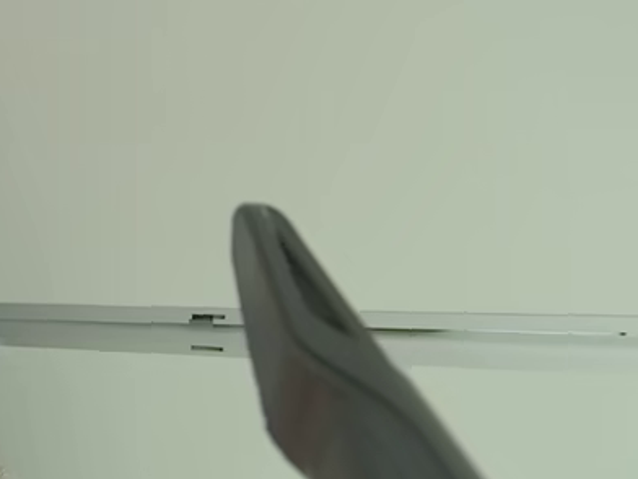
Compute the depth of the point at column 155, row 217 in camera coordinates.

78.9cm, roughly.

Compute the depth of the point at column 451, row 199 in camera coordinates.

81.0cm, roughly.

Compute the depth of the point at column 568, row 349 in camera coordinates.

93.9cm, roughly.

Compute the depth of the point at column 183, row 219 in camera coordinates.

79.4cm, roughly.

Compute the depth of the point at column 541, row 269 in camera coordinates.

87.6cm, roughly.

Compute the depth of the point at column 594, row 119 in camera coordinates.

76.3cm, roughly.

